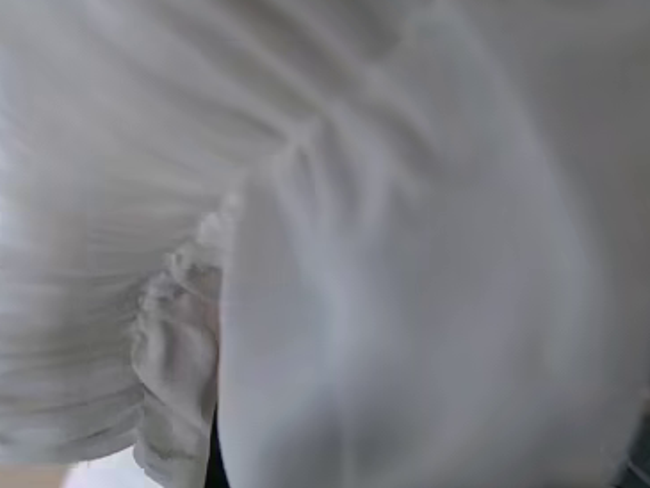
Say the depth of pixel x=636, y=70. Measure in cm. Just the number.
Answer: 13.6
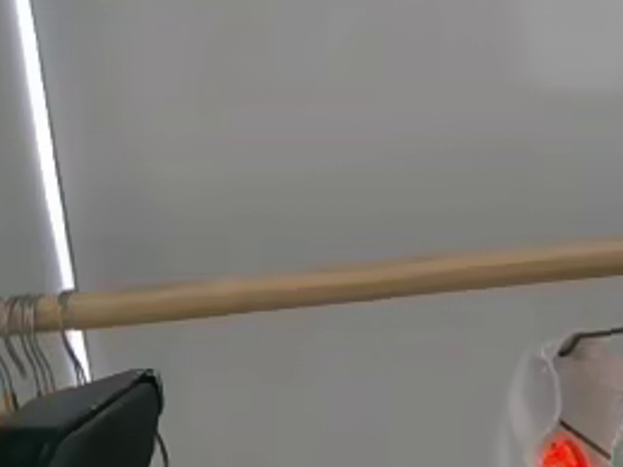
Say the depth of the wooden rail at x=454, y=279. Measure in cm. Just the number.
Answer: 75.4
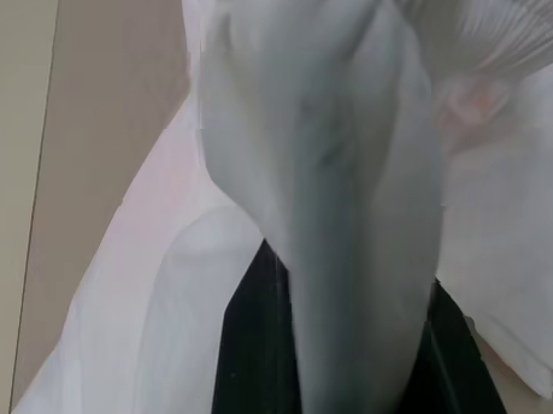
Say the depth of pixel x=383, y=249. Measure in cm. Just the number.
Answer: 7.0
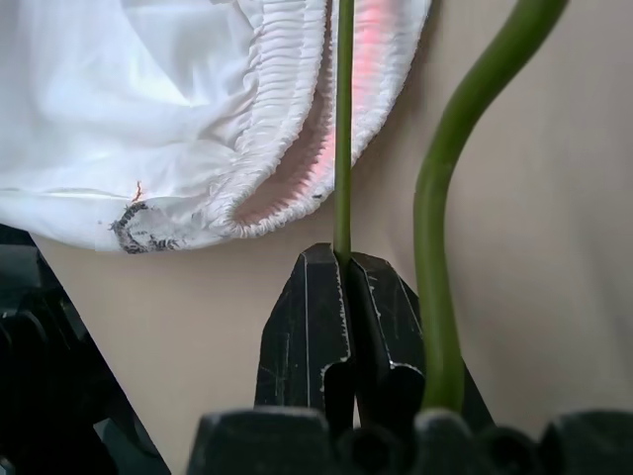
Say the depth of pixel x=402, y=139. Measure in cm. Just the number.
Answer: 13.6
